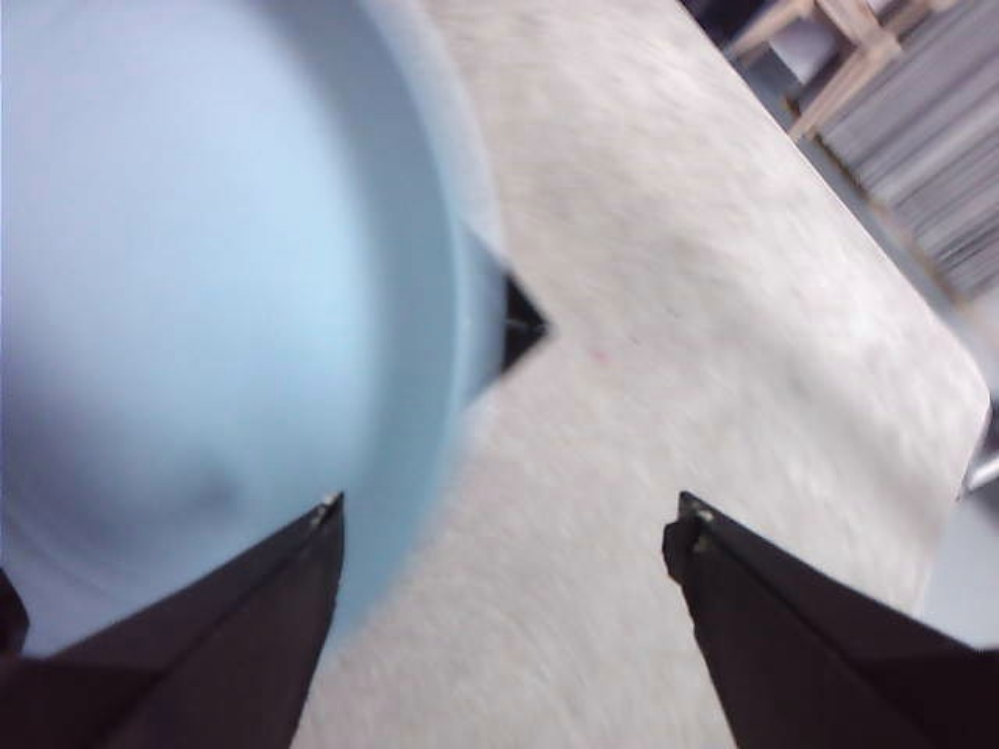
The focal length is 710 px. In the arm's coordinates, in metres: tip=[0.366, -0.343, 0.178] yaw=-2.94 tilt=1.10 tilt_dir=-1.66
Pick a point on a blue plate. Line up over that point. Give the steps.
Blue plate: at (205, 281)
Going straight down, the gripper lands at: (284, 709)
Gap right in the picture ≈ -0.064 m
Gap up in the picture ≈ 0.086 m
Picture right, in the arm's axes = (cos(yaw), sin(yaw)) = (cos(-2.94), sin(-2.94)) = (-0.980, -0.200)
Picture up, in the arm's axes = (-sin(yaw), cos(yaw)) = (0.200, -0.980)
Move = gap right · picture right + gap up · picture up = -0.064 · (-0.980, -0.200) + 0.086 · (0.200, -0.980) = (0.080, -0.071) m
Target = tip + move = (0.366, -0.343) + (0.080, -0.071) = (0.446, -0.414) m
Distance to move = √(0.080² + (-0.071)²) = 0.107 m
Lined up before the move (within 0.02 m)? 0.107 ≥ 0.02, so no
